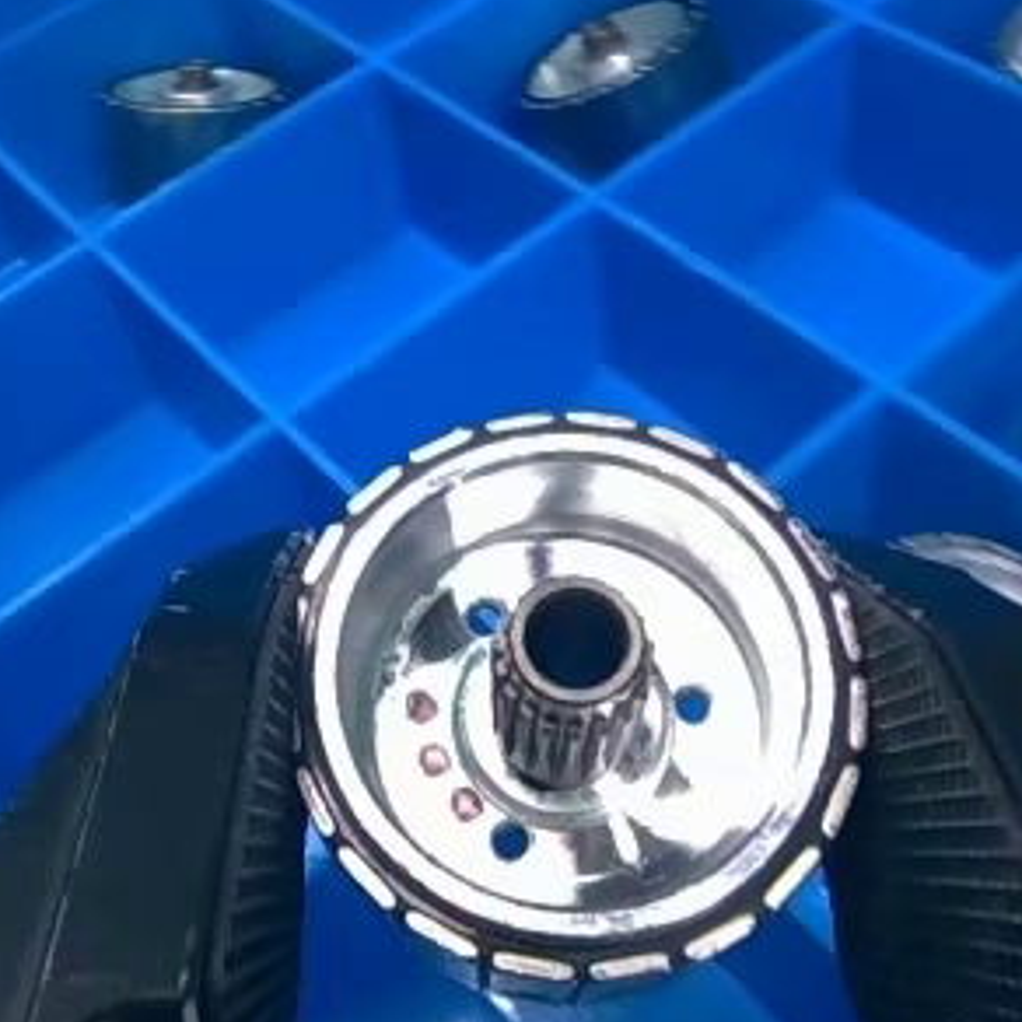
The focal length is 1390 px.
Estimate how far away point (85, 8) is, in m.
0.230
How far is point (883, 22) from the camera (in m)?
0.206
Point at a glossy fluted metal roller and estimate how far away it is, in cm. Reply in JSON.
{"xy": [586, 708], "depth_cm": 8.2}
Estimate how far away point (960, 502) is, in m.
0.164
